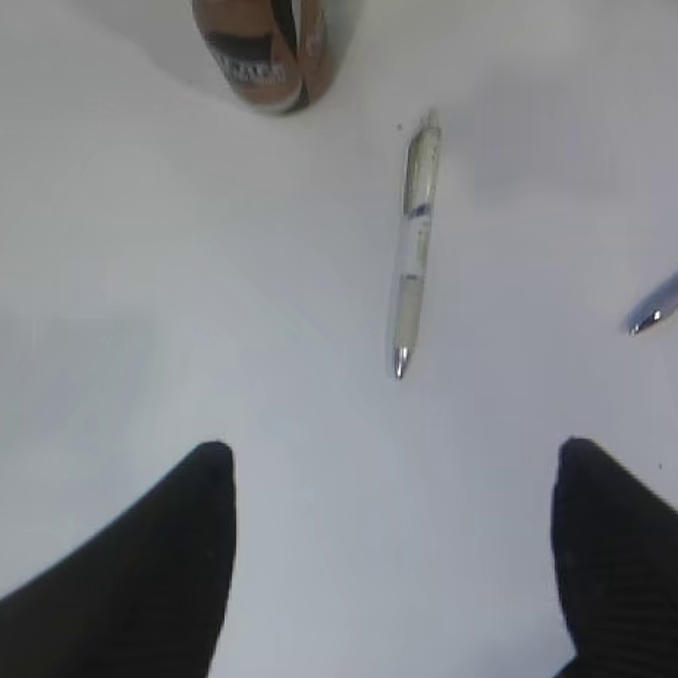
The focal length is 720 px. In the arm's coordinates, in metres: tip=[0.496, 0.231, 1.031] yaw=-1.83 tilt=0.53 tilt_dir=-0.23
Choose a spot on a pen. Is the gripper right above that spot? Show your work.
Pen: at (424, 148)
Going straight down, the gripper lands at: (395, 443)
Error right in the picture ≈ 0.013 m
Error up in the picture ≈ 0.153 m
Picture right, in the arm's axes = (cos(yaw), sin(yaw)) = (cos(-1.83), sin(-1.83)) = (-0.256, -0.967)
Picture up, in the arm's axes = (-sin(yaw), cos(yaw)) = (0.967, -0.256)
Move = error right × picture right + error up × picture up = 0.013 × (-0.256, -0.967) + 0.153 × (0.967, -0.256) = (0.145, -0.052) m
Goal = tip + move = (0.496, 0.231) + (0.145, -0.052) = (0.641, 0.179) m
Distance to move = √(0.145² + (-0.052)²) = 0.154 m
Lined up (within 0.02 m)? 0.154 ≥ 0.02, so no
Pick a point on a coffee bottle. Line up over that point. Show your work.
Coffee bottle: at (260, 21)
Going straight down, the gripper lands at: (395, 443)
Error right in the picture ≈ -0.058 m
Error up in the picture ≈ 0.176 m
Picture right, in the arm's axes = (cos(yaw), sin(yaw)) = (cos(-1.83), sin(-1.83)) = (-0.256, -0.967)
Picture up, in the arm's axes = (-sin(yaw), cos(yaw)) = (0.967, -0.256)
Move = error right × picture right + error up × picture up = -0.058 × (-0.256, -0.967) + 0.176 × (0.967, -0.256) = (0.185, 0.011) m
Goal = tip + move = (0.496, 0.231) + (0.185, 0.011) = (0.681, 0.242) m
Distance to move = √(0.185² + 0.011²) = 0.185 m
Lined up before the move (within 0.02 m)? 0.185 ≥ 0.02, so no
